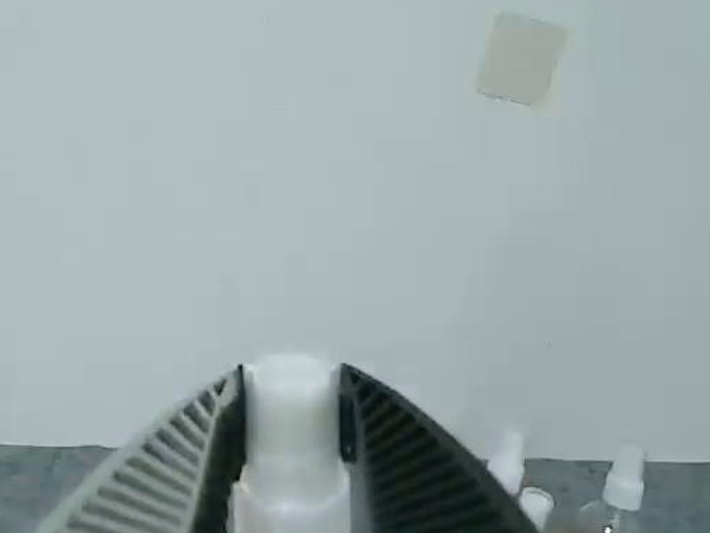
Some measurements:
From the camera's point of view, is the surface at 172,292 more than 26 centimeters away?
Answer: yes
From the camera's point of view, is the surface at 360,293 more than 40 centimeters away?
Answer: yes
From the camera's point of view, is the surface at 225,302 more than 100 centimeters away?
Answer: no
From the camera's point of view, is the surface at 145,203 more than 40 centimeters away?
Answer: yes
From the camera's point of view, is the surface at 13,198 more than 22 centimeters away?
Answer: yes
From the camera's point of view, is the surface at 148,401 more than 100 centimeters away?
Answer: no
